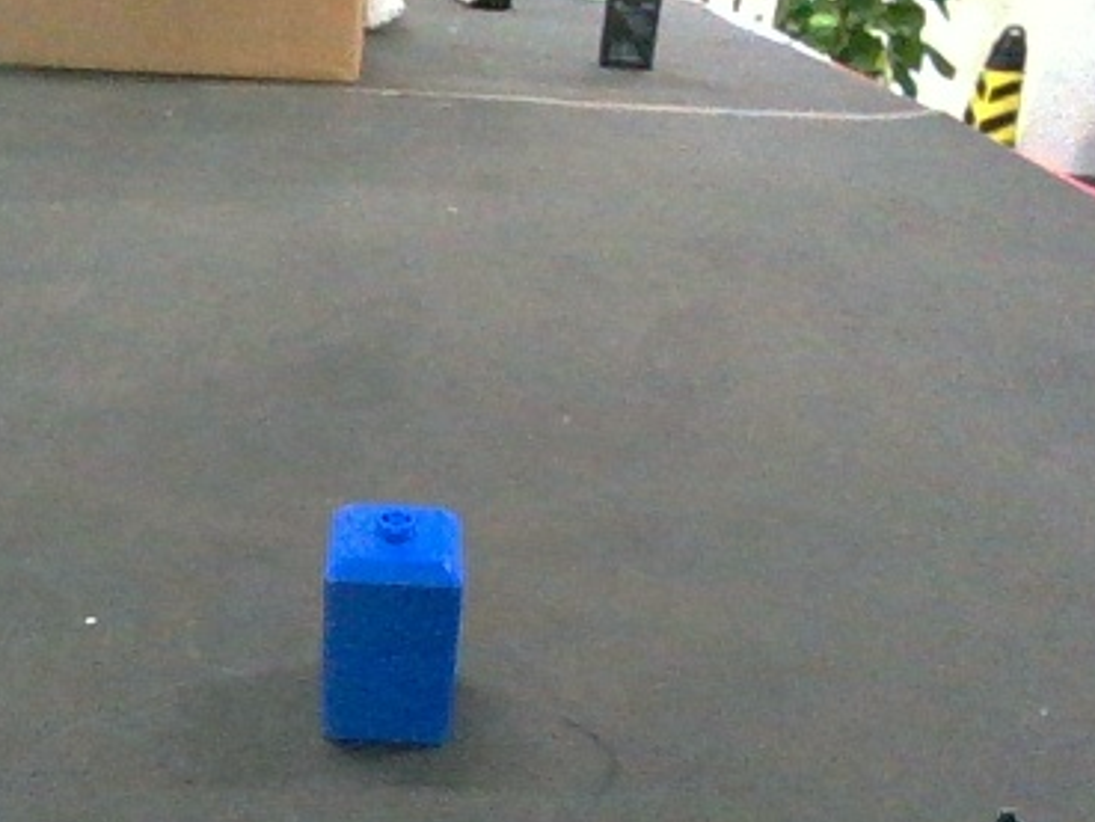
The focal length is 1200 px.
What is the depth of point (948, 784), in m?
0.412
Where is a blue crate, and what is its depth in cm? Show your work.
Location: (399, 559)
Opposite edges: (394, 505), (394, 743)
Apparent size = 743 - 505 = 238 px
Real size: about 8.3 cm
Depth = focal length * real size / apparent size = 1200 * 8.3 / 238 = 41.8 cm
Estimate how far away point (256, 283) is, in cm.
82.6
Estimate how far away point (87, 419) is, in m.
0.629
